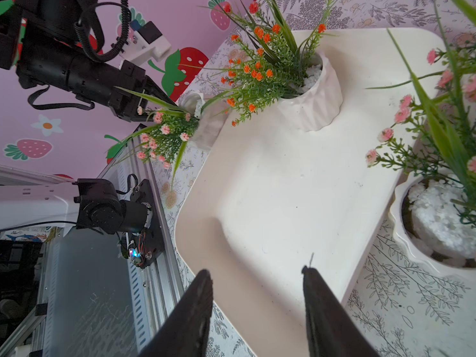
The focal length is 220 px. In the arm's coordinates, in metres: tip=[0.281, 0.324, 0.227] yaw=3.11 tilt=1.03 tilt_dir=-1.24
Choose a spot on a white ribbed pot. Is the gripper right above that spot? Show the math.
White ribbed pot: at (311, 110)
Going straight down, the gripper lands at: (345, 280)
Offset right in the image ≈ 0.000 m
Offset up in the image ≈ 0.197 m
Image right, in the arm's axes = (cos(yaw), sin(yaw)) = (cos(3.11), sin(3.11)) = (-1.000, 0.032)
Image up, in the arm's axes = (-sin(yaw), cos(yaw)) = (-0.032, -1.000)
Move = offset right × image right + offset up × image up = 0.000 × (-1.000, 0.032) + 0.197 × (-0.032, -1.000) = (-0.006, -0.197) m
Target = tip + move = (0.281, 0.324) + (-0.006, -0.197) = (0.275, 0.127) m
Length of the move = √((-0.006)² + (-0.197)²) = 0.197 m
Lined up (within 0.02 m)? 0.197 ≥ 0.02, so no
